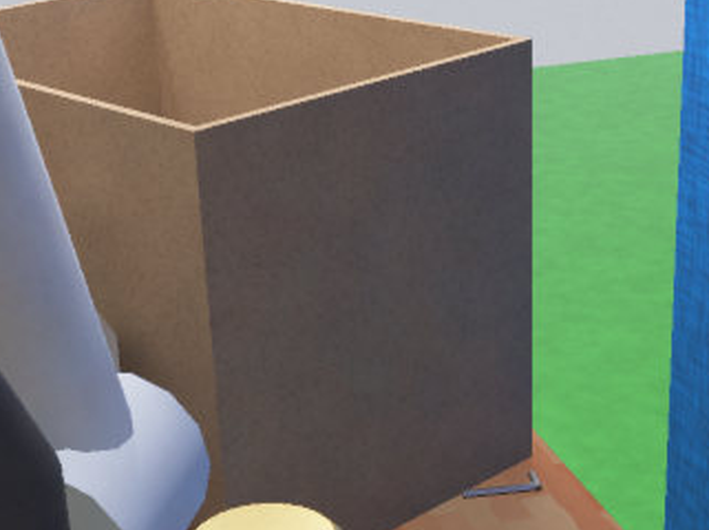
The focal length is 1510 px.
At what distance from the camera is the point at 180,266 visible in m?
0.621

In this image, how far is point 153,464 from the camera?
1.831ft

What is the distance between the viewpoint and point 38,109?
0.670 meters

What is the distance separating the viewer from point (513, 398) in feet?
2.522

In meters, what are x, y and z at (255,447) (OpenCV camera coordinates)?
(-0.043, 0.079, 0.650)

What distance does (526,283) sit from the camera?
0.754 metres

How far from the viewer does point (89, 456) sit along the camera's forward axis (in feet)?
1.765

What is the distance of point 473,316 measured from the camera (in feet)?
2.401

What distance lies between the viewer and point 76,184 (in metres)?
0.664

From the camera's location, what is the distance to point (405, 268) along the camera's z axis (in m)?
0.690
